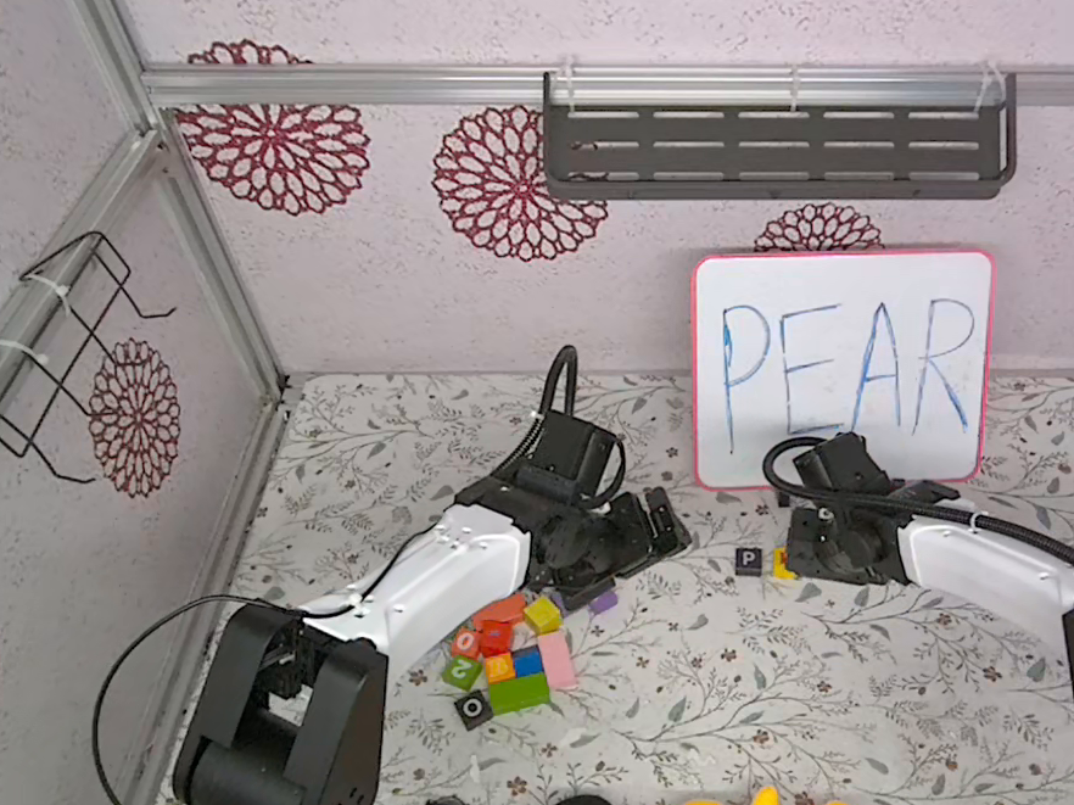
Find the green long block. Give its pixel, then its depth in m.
(519, 692), 0.945 m
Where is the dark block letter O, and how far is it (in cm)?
(471, 706), 92.4 cm
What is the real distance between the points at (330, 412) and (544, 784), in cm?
59.4
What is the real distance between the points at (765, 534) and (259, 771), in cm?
69.0
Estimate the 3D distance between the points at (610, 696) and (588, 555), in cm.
22.9
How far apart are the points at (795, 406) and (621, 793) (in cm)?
47.6
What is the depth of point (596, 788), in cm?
88.7
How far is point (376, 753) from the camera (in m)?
0.511
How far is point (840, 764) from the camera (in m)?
0.897
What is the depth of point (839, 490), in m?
0.767
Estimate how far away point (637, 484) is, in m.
1.128
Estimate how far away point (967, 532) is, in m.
0.651
